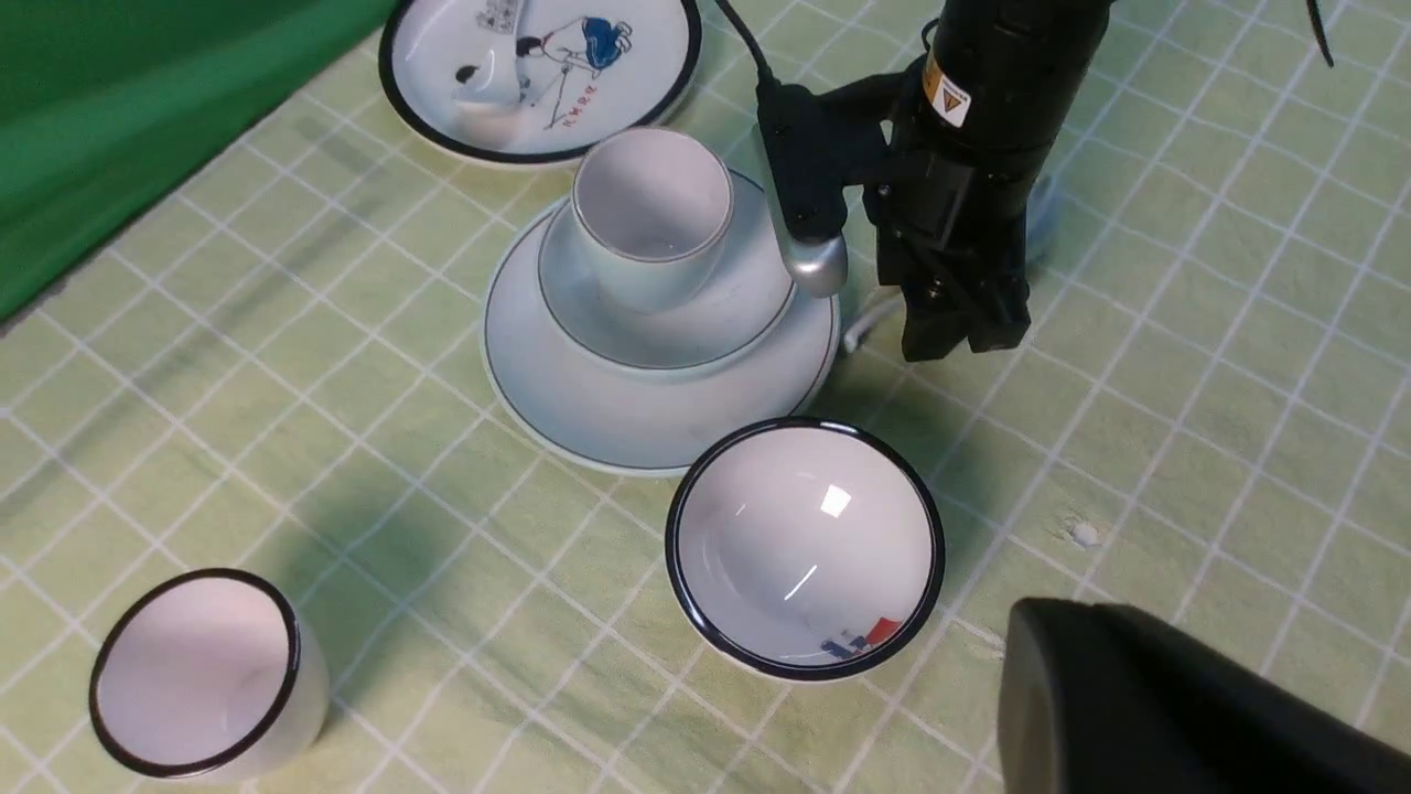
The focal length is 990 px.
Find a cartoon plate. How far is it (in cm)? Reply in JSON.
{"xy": [604, 58], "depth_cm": 59.6}
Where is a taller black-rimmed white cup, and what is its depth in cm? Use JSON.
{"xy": [207, 687], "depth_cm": 39.1}
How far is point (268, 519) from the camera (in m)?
0.47
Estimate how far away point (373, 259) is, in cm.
53.8
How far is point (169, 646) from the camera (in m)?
0.38
